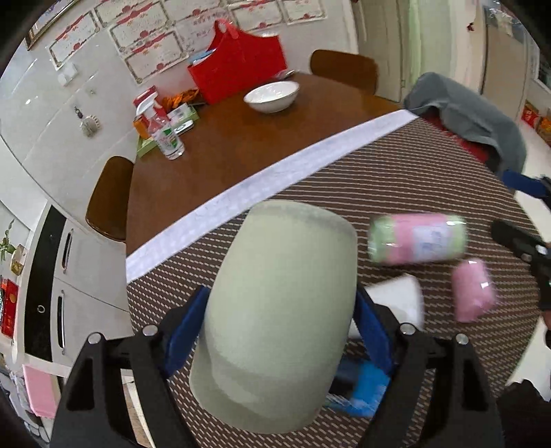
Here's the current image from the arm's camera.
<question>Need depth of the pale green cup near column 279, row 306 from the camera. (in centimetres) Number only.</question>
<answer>8.0</answer>
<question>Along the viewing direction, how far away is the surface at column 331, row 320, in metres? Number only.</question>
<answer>0.081</answer>
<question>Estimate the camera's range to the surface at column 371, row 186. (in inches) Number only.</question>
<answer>13.6</answer>
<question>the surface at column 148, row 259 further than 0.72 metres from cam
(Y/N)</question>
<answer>N</answer>
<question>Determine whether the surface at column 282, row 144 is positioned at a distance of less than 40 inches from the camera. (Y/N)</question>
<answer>Y</answer>
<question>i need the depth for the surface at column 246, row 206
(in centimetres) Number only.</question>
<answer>39.0</answer>
